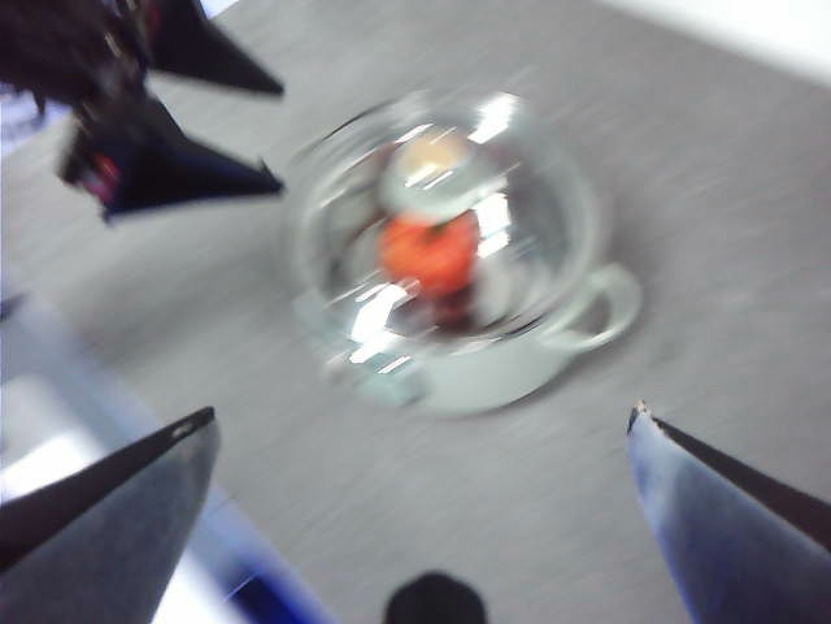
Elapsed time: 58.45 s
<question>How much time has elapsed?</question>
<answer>The elapsed time is 58.45 s.</answer>
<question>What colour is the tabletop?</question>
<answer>The tabletop is grey.</answer>
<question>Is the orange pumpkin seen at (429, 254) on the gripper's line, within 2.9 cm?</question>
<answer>no</answer>
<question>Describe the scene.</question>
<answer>A blurry wrist-camera view looks down at a pale pot with a clear lid on a grey surface. A round orange-red object shows through the lid. Gripper jaws reach in from the lower corners, and another dark gripper is at the upper left.</answer>
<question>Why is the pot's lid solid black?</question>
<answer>The lid isn't black; it is transparent, and the orange-red object shows through it.</answer>
